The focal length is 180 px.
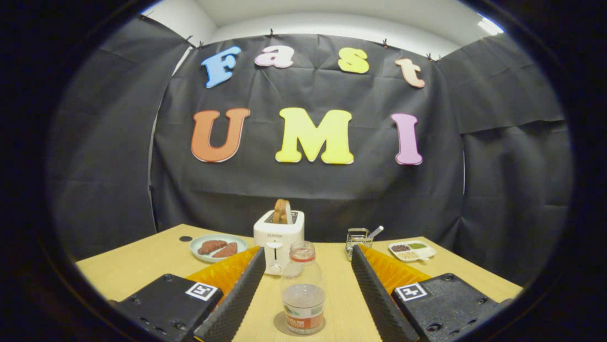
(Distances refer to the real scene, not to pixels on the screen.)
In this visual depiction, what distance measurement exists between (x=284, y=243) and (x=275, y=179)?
15.62 inches

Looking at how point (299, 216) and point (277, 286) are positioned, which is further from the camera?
point (299, 216)

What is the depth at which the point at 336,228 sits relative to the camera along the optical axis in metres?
0.738

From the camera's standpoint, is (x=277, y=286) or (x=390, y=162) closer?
(x=277, y=286)

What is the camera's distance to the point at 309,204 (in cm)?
74.1

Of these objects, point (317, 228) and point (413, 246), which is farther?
point (317, 228)

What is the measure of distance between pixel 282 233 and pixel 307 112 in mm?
638

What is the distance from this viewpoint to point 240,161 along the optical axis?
30.74 inches

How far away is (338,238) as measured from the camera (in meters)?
0.737

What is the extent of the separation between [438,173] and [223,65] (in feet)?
4.737

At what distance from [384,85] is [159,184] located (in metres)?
1.403

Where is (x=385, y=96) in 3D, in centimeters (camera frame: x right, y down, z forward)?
(43.0, -45.7, 81.6)

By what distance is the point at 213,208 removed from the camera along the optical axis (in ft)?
2.485

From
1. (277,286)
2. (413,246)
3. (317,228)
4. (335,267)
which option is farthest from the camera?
(317,228)

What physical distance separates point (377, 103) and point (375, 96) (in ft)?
0.161

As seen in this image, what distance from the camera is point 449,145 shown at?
0.754m

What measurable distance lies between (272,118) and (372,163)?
20.31 inches

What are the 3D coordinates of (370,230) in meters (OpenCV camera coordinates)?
(0.306, 0.309, 0.742)

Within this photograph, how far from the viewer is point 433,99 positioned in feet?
2.598

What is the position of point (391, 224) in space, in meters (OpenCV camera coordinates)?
(0.411, 0.282, 0.743)

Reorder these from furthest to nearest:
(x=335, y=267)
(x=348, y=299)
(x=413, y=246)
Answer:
(x=413, y=246) → (x=335, y=267) → (x=348, y=299)

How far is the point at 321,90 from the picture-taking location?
829 millimetres

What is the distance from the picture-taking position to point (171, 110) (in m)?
0.798
